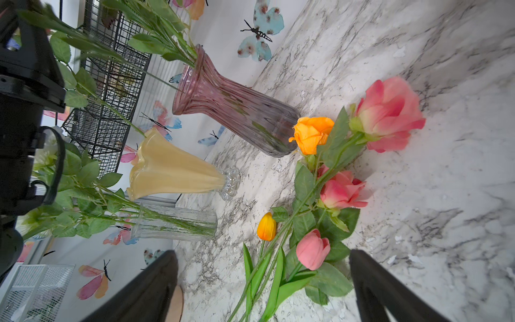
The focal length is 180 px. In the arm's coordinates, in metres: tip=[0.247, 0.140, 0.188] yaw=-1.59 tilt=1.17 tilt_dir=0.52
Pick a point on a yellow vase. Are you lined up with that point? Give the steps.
Yellow vase: at (172, 170)
Going straight down, the gripper lands at: (387, 258)
Error right in the picture ≈ -0.292 m
Error up in the picture ≈ 0.143 m
Picture right, in the arm's axes = (cos(yaw), sin(yaw)) = (cos(-1.59), sin(-1.59)) = (-0.019, -1.000)
Picture up, in the arm's axes = (-sin(yaw), cos(yaw)) = (1.000, -0.019)
Move = error right × picture right + error up × picture up = -0.292 × (-0.019, -1.000) + 0.143 × (1.000, -0.019) = (0.149, 0.289) m
Goal = tip + move = (0.247, 0.140) + (0.149, 0.289) = (0.396, 0.429) m
Length of the move = √(0.149² + 0.289²) = 0.325 m
Lined up (within 0.02 m)? 0.325 ≥ 0.02, so no
